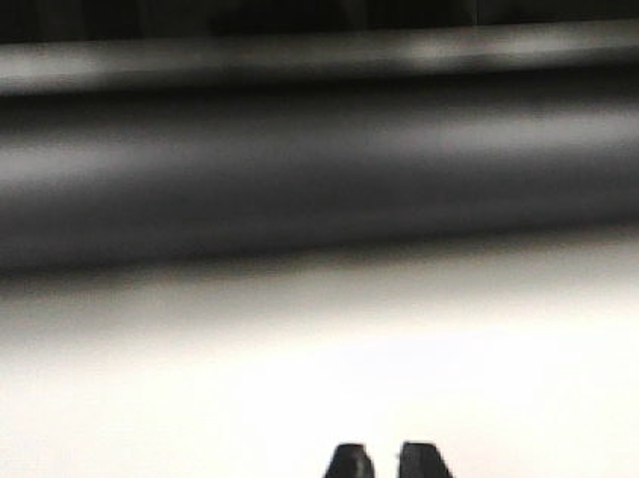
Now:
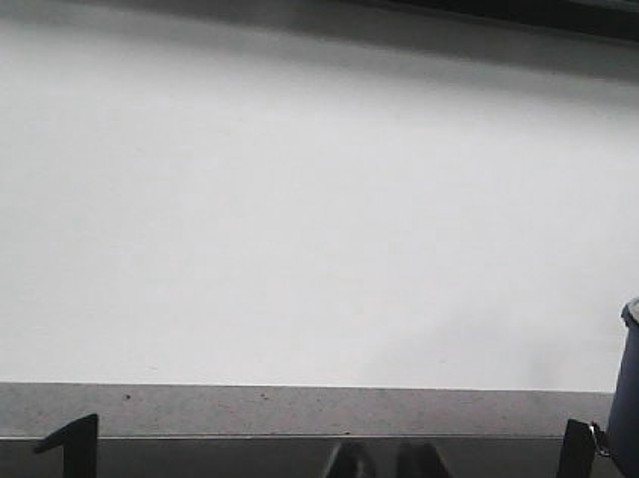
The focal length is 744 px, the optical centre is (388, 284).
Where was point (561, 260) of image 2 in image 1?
out of view
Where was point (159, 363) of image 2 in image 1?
out of view
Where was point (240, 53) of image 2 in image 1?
[297, 305]
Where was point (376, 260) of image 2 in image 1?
[470, 469]
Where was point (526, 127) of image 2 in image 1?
[606, 305]
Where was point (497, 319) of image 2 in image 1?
out of view
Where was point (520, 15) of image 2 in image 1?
[583, 222]
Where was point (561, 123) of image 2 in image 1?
out of view
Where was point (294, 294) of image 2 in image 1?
out of view
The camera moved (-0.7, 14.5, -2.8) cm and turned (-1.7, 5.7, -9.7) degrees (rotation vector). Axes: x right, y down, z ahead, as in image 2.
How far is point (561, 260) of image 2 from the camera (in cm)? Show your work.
In image 1: out of view, so can't triangulate
Depth by eye ≈ 63.9 cm
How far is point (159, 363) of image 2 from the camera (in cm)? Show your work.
In image 1: out of view, so can't triangulate
Depth by eye ≈ 57.9 cm
